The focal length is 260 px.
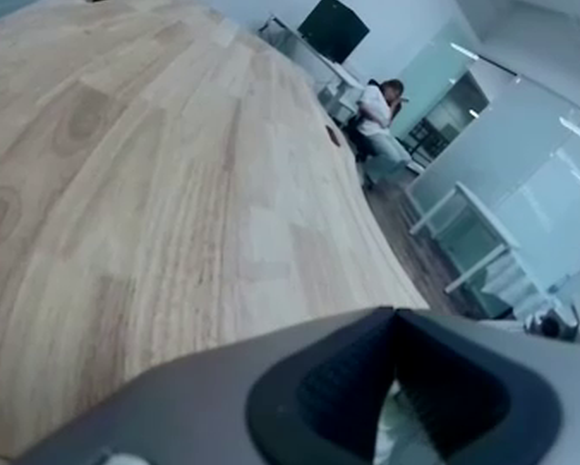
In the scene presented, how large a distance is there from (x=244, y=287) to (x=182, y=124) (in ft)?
0.808

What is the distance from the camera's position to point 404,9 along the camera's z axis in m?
2.393

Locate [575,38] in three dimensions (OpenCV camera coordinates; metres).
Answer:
(3.547, -2.516, 1.364)

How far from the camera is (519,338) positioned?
5.8cm

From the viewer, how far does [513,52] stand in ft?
7.233

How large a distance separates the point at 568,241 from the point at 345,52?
3.047 meters

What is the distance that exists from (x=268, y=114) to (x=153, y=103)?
0.885 ft

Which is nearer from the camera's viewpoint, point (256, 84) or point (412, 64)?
point (256, 84)

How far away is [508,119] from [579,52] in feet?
4.731

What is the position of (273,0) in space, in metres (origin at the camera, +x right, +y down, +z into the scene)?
(-0.397, -2.521, 2.320)

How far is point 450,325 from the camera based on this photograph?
8.4 centimetres

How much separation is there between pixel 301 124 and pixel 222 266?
485mm

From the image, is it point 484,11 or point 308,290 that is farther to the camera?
point 484,11

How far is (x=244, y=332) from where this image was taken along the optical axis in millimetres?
228

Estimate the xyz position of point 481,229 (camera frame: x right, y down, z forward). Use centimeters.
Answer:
(212.5, 3.8, 240.9)

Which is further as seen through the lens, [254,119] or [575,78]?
[575,78]

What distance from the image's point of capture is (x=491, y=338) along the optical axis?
2.52 inches

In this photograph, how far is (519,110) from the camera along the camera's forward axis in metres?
2.156

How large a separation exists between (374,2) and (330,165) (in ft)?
10.901

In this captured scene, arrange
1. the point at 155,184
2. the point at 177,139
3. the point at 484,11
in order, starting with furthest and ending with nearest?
the point at 484,11
the point at 177,139
the point at 155,184

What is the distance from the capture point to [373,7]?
239.3 centimetres

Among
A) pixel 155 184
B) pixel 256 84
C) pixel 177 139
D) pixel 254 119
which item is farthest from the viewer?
pixel 256 84

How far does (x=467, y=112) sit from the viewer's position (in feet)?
10.090
